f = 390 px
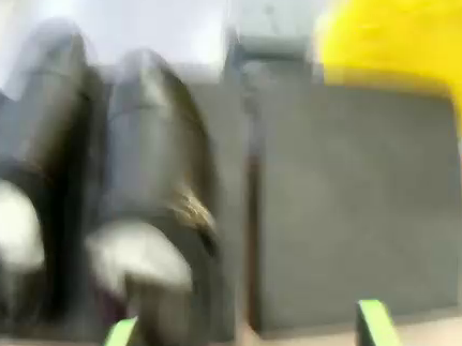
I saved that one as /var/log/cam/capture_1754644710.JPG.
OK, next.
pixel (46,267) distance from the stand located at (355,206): 10.3 inches
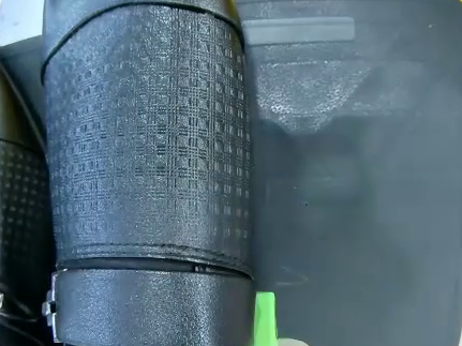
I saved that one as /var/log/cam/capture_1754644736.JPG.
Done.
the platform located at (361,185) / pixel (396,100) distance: 2.1 inches
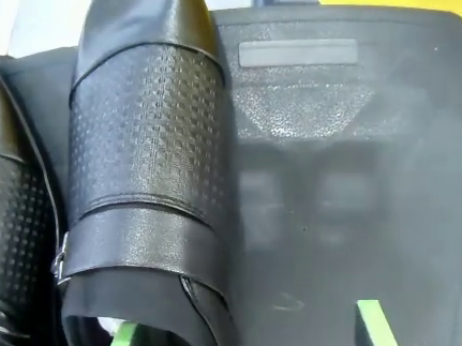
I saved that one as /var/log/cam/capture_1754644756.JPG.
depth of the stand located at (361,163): 8.0 inches
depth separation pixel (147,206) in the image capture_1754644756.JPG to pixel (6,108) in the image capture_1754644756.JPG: 2.6 inches
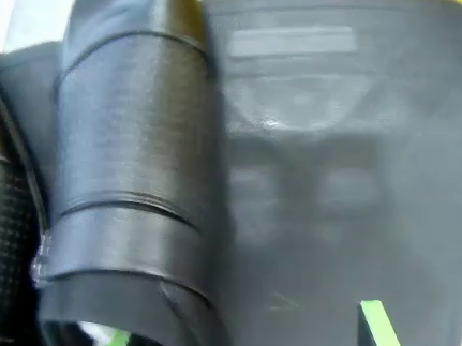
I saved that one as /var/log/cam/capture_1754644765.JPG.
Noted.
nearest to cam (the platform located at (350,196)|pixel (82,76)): Pixel (82,76)
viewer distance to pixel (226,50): 7.7 inches
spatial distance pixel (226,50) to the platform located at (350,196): 3.9 inches
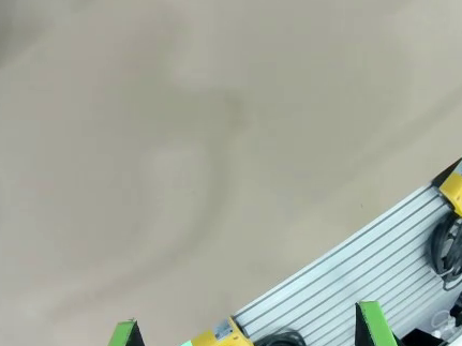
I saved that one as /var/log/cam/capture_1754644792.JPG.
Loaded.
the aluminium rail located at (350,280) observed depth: 25.7 inches
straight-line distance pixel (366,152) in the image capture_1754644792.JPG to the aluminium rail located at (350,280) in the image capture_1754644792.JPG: 14.0 inches
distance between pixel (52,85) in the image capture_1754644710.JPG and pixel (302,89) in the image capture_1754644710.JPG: 8.5 inches
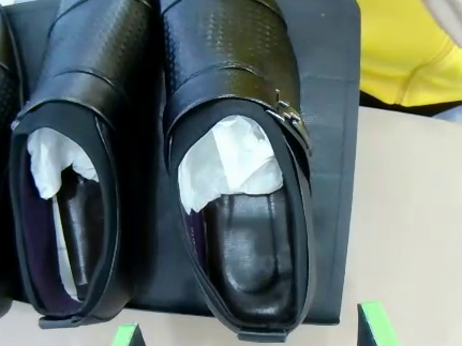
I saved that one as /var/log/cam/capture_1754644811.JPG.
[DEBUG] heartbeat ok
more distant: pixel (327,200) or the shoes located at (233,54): Pixel (327,200)
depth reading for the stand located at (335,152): 10.7 inches
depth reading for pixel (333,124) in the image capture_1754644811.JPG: 10.7 inches
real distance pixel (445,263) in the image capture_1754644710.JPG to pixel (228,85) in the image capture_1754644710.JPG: 10.6 inches
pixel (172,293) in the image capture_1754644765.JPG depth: 5.1 inches
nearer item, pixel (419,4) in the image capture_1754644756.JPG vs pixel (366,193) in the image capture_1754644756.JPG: Pixel (366,193) in the image capture_1754644756.JPG
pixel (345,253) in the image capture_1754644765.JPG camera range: 8.0 inches
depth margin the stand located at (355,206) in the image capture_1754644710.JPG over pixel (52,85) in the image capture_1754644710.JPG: 2.3 inches
